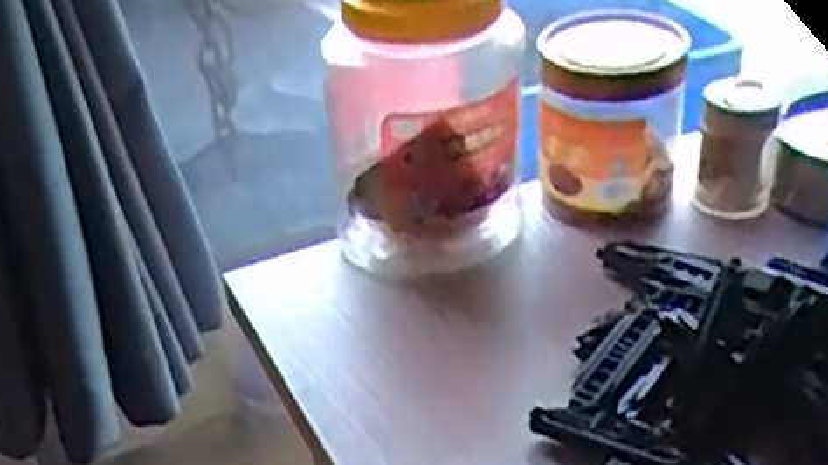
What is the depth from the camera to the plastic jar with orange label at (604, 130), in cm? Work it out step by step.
Opposite edges: (609, 8), (609, 225)
Actual span across the line of sight: about 13.5 cm
Span in pixels = 225 - 8 = 217 px
Focal length: about 1080 px
Distance from the camera = focal length * actual span / span in pixels = 1080 * 13.5 / 217 = 67.2 cm
